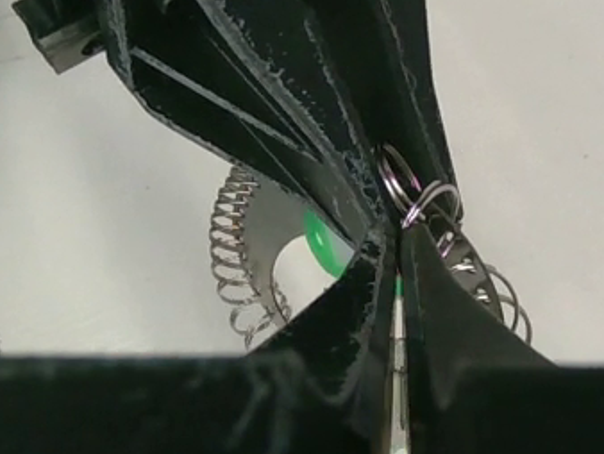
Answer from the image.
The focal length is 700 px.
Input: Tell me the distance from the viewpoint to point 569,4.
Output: 56.3 cm from the camera.
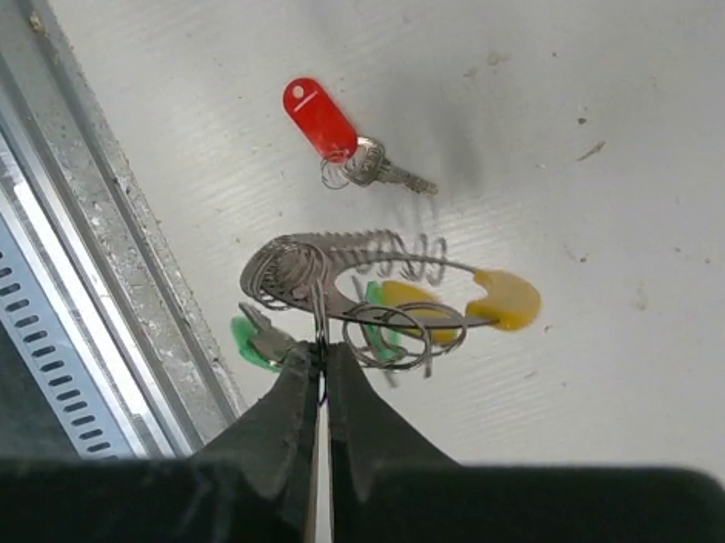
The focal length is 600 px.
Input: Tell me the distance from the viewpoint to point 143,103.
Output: 31.6 cm from the camera.
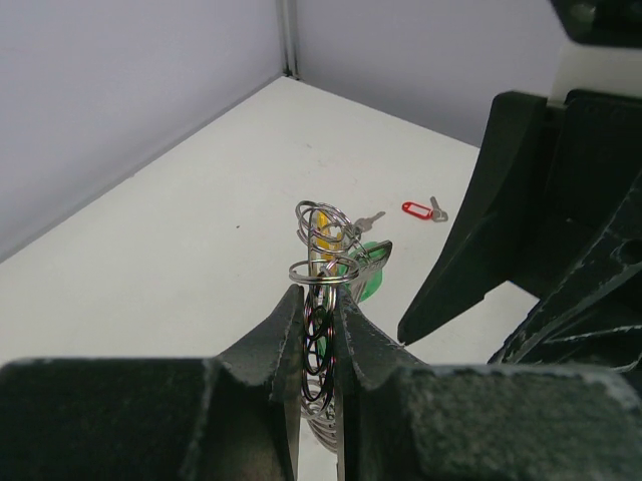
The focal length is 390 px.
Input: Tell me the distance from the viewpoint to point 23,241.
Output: 59.6 cm from the camera.
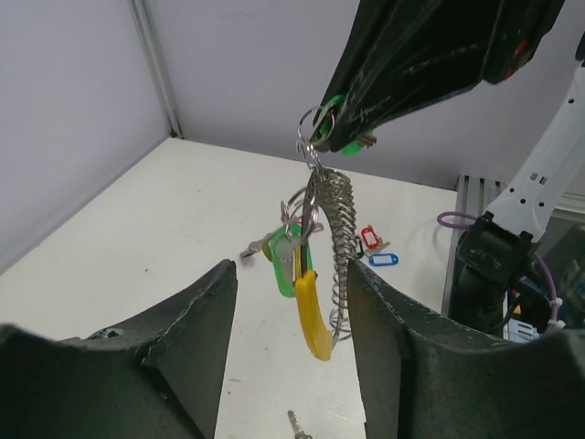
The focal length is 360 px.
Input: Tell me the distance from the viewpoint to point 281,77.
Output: 75.8 cm from the camera.
